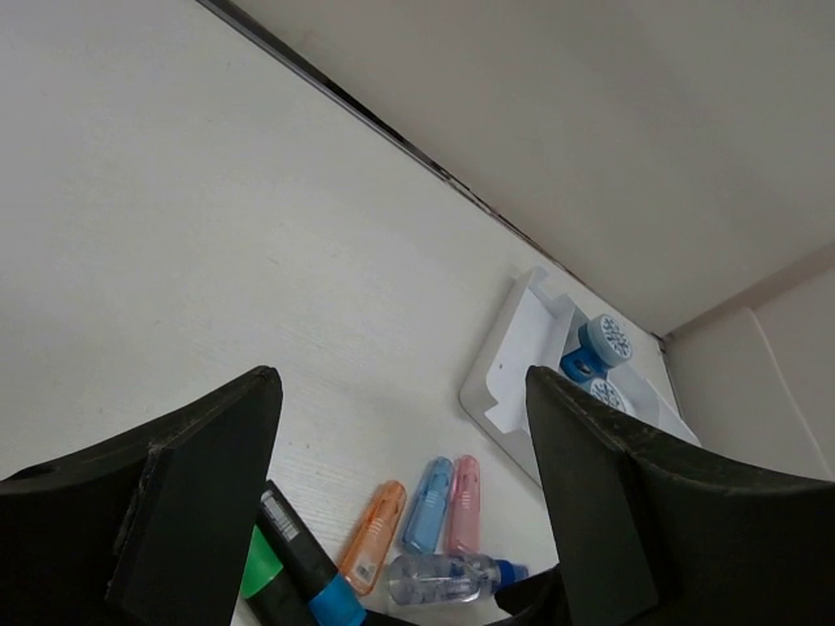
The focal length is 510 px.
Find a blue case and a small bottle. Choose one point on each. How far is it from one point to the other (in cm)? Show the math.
Blue case: at (427, 514), depth ≈ 38.6 cm
Small bottle: at (422, 579), depth ≈ 35.1 cm
Offset across the image ≈ 3.2 cm
Depth offset = 38.6 - 35.1 = 3.5 cm
Total distance = √(offset across the image² + depth offset²) = √(3.2² + 3.5²) = 4.7 cm
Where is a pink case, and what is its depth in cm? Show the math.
Position in the image: (465, 494)
Opposite edges: (463, 457), (463, 552)
Span in pixels = 552 - 457 = 95 px
Actual span ≈ 7.9 cm
Depth = focal length × actual span / span in pixels = 510 × 7.9 / 95 = 42.4 cm
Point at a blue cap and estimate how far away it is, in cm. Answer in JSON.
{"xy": [334, 607], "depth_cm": 30.4}
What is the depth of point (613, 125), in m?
0.655
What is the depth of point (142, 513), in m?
0.076
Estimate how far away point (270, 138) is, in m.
0.494
